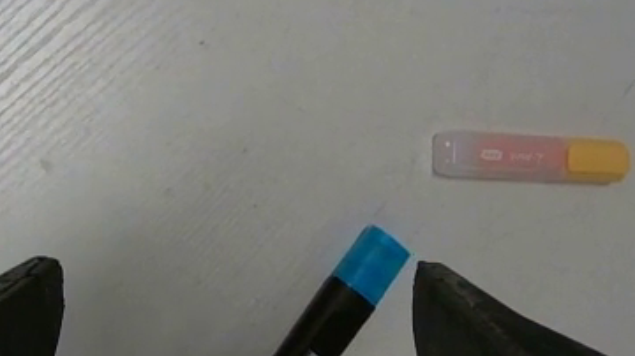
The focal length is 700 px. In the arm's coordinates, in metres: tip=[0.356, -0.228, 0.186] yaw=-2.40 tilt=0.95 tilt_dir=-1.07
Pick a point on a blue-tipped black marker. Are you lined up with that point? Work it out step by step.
Blue-tipped black marker: at (339, 307)
Spot straight below the gripper: (129, 245)
Error right in the picture ≈ 0.098 m
Error up in the picture ≈ -0.029 m
Picture right, in the arm's axes = (cos(yaw), sin(yaw)) = (cos(-2.40), sin(-2.40)) = (-0.737, -0.675)
Picture up, in the arm's axes = (-sin(yaw), cos(yaw)) = (0.675, -0.737)
Move = error right * picture right + error up * picture up = 0.098 * (-0.737, -0.675) + (-0.029) * (0.675, -0.737) = (-0.092, -0.045) m
Goal = tip + move = (0.356, -0.228) + (-0.092, -0.045) = (0.264, -0.273) m
Length of the move = sqrt((-0.092)^2 + (-0.045)^2) = 0.102 m
Lined up (within 0.02 m)? 0.102 >= 0.02, so no
